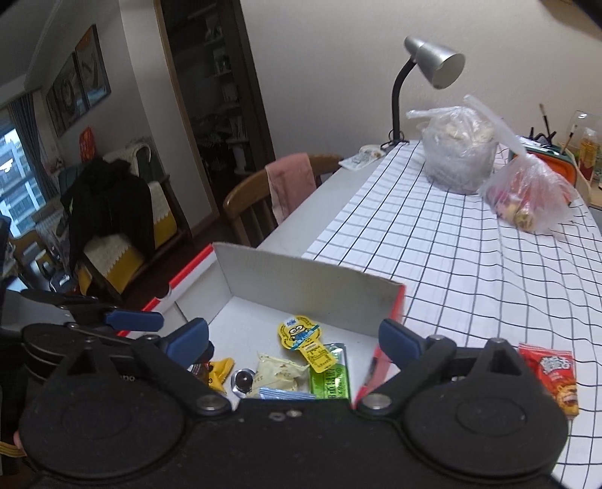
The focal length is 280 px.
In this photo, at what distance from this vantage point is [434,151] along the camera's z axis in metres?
0.605

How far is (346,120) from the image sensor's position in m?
1.031

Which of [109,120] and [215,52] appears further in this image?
[215,52]

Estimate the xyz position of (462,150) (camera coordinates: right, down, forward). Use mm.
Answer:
(392, -250, 542)

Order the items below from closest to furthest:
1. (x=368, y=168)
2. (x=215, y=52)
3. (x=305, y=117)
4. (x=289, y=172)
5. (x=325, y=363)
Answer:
1. (x=325, y=363)
2. (x=368, y=168)
3. (x=289, y=172)
4. (x=305, y=117)
5. (x=215, y=52)

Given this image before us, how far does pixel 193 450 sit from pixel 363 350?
32.7cm

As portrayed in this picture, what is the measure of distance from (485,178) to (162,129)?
1.977m

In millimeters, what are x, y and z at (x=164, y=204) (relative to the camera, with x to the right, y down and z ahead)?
(-904, -355, 1767)

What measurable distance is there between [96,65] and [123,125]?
680mm

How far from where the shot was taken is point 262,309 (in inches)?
16.82

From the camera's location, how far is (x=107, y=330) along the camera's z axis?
0.189m

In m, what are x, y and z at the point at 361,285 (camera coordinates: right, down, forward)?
(0.073, 0.032, 0.305)

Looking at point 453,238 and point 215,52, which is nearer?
point 453,238

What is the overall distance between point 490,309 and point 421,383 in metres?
0.375

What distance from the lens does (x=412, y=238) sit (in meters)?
0.501

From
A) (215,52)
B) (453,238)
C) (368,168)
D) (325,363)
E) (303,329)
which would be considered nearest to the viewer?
(325,363)

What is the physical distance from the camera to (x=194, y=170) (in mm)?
2072

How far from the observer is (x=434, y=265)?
43.4cm

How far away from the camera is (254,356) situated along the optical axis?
0.362 metres

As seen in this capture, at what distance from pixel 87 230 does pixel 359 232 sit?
5.027 feet

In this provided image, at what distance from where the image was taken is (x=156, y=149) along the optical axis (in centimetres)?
172.7

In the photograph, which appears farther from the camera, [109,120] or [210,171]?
[210,171]

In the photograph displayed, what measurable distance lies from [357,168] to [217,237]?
1.498 m
